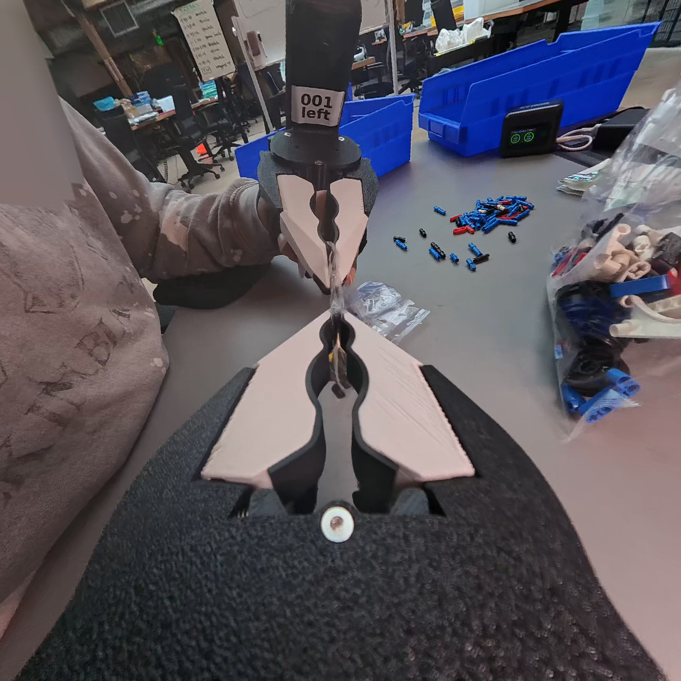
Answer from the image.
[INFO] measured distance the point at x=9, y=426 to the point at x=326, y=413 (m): 0.203
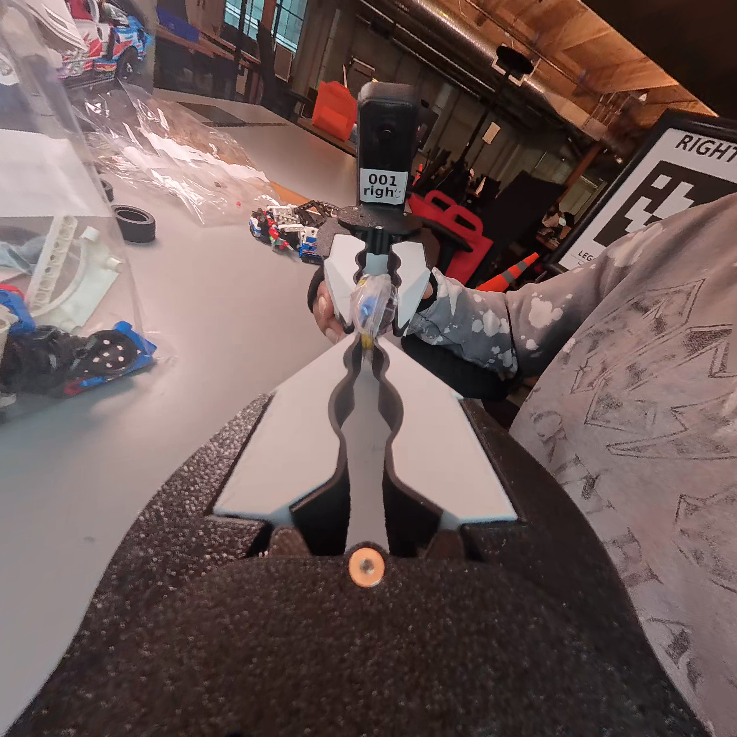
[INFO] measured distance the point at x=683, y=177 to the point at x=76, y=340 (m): 0.854
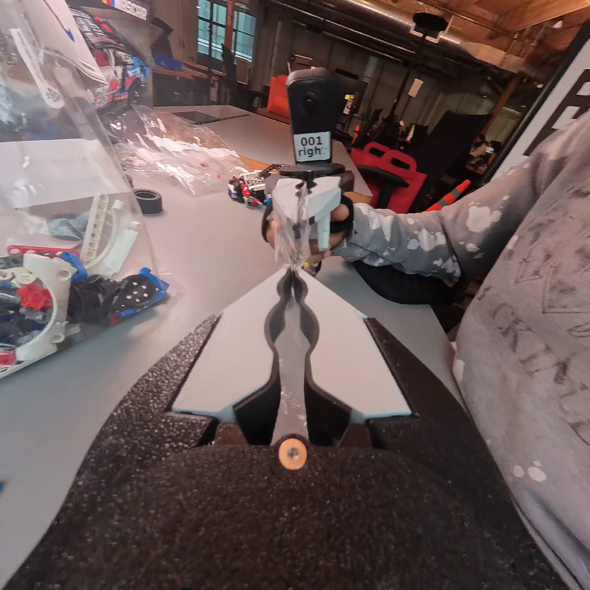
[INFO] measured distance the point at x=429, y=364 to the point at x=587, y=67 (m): 0.678
